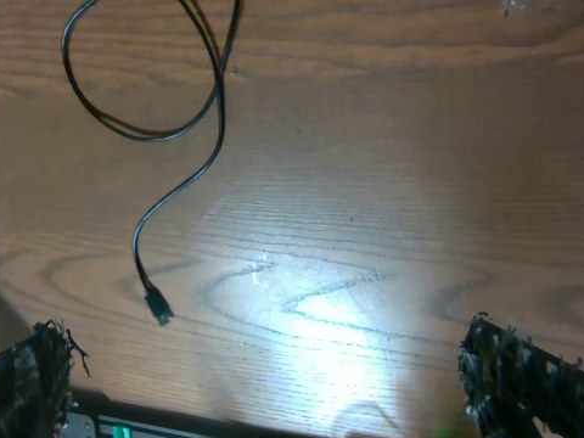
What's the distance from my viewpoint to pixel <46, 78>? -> 39.6 cm
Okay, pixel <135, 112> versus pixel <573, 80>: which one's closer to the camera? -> Pixel <573, 80>
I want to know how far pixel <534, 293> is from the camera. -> 36.4 cm
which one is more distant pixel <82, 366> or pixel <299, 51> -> Pixel <82, 366>
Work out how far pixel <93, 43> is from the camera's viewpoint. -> 37.8 cm
